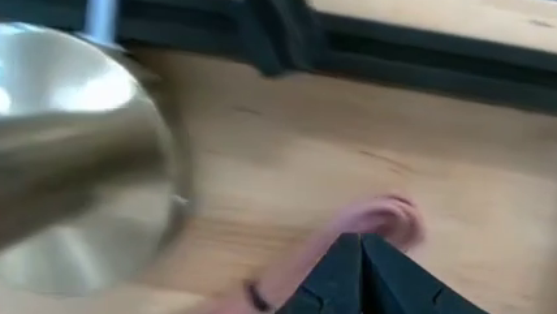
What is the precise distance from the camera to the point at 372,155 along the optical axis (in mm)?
169

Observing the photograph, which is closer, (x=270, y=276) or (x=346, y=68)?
(x=346, y=68)

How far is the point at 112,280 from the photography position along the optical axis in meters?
0.16

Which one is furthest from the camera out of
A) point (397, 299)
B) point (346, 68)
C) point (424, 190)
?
point (424, 190)

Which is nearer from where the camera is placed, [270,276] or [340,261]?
[340,261]

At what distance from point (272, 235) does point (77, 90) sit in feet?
0.29

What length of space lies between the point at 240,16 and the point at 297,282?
0.10 m

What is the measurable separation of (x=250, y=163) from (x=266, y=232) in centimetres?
2.9

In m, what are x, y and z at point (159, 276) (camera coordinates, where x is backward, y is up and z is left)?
(-0.180, -0.050, 0.049)

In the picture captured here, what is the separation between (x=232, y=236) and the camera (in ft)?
0.58

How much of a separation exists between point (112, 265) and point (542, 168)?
0.569ft

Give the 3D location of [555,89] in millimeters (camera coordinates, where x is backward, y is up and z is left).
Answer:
(-138, 24, -97)

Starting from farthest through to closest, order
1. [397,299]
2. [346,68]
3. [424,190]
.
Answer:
[424,190]
[346,68]
[397,299]

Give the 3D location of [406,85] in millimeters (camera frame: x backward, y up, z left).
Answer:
(-146, 25, -45)

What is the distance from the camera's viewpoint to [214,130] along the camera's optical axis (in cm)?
17.2

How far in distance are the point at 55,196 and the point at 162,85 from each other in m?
0.06

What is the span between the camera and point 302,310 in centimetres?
6.5

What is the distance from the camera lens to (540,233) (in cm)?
16.2

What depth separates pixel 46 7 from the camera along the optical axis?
0.505ft

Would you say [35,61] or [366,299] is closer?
[366,299]

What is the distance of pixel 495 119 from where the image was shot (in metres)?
0.16

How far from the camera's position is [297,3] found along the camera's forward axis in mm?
139

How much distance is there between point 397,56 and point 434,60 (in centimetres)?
1.3
